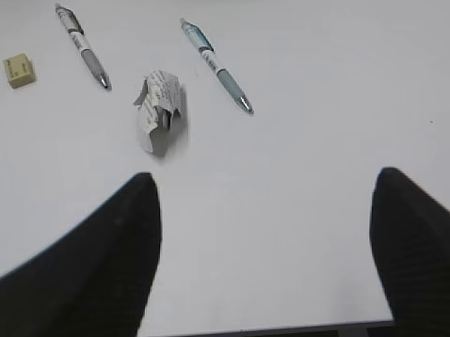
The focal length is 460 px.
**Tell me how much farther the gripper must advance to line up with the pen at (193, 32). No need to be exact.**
372 millimeters

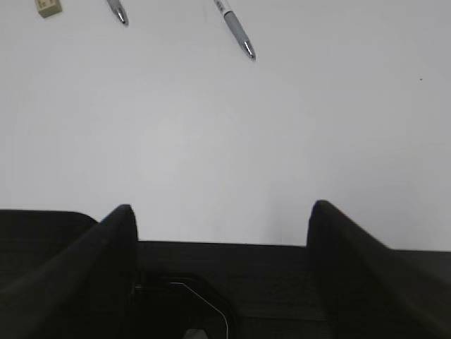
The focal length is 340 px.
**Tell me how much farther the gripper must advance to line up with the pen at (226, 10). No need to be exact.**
284 millimeters

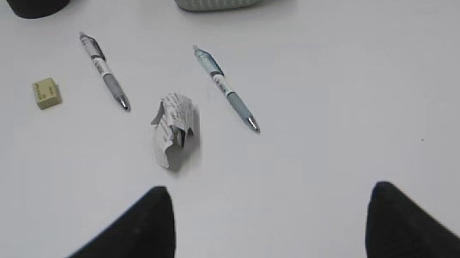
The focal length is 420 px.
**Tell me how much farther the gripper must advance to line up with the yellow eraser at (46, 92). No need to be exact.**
330 millimeters

